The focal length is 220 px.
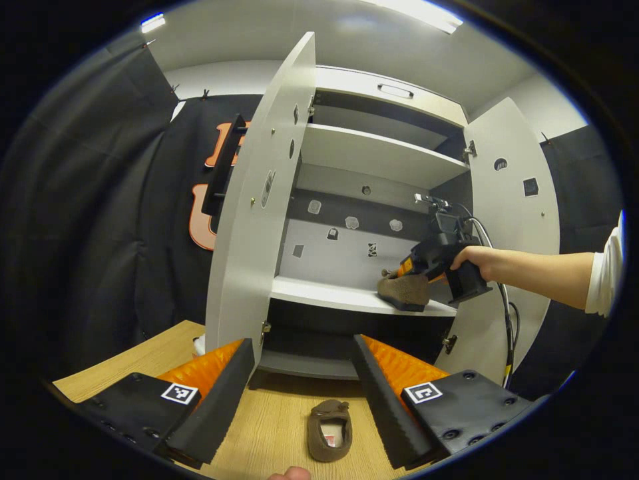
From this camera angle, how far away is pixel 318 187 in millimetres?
688

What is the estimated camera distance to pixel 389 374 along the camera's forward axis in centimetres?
8.9

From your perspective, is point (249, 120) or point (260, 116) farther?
point (249, 120)

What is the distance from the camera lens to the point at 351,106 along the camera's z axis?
0.512 metres

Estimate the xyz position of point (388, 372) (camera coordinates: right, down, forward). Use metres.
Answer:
(0.040, 0.082, 0.092)

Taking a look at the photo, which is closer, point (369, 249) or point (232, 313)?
point (232, 313)

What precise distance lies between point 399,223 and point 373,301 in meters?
0.365

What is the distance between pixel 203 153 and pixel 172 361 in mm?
1007

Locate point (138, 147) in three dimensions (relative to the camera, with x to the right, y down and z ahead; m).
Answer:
(-0.779, -0.473, 0.593)

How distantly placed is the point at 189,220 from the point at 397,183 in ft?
2.915

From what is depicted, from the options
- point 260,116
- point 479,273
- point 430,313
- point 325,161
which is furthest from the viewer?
point 325,161

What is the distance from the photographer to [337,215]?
0.696 metres

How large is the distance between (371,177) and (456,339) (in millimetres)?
623

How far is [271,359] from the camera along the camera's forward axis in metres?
0.433

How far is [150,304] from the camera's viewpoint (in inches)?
28.97

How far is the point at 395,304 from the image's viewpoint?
417 mm

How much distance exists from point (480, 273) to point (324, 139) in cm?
48.8

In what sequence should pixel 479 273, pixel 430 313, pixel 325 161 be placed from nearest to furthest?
pixel 479 273 → pixel 430 313 → pixel 325 161

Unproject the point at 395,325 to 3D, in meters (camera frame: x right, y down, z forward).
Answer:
(0.281, 0.346, 0.677)

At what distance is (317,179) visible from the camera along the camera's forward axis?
687mm

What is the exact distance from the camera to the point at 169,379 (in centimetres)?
6.4

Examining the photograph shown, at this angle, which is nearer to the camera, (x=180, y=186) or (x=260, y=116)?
(x=260, y=116)

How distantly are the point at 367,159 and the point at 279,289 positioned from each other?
473mm
